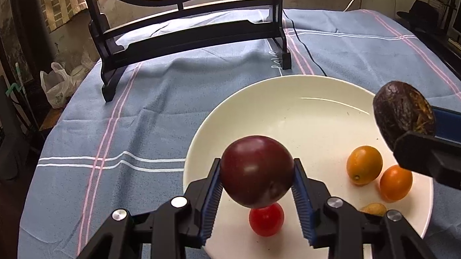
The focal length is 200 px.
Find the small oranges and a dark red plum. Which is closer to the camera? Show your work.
Small oranges: at (363, 164), depth ≈ 16.5 cm
Dark red plum: at (256, 171), depth ≈ 9.5 cm
Depths: 9.5 < 16.5
Answer: dark red plum
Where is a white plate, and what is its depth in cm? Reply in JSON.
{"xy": [325, 108], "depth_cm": 25.3}
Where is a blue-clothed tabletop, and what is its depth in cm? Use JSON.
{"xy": [127, 128], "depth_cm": 25.0}
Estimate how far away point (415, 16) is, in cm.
81.4
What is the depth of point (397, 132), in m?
0.08
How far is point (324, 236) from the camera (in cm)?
6.3
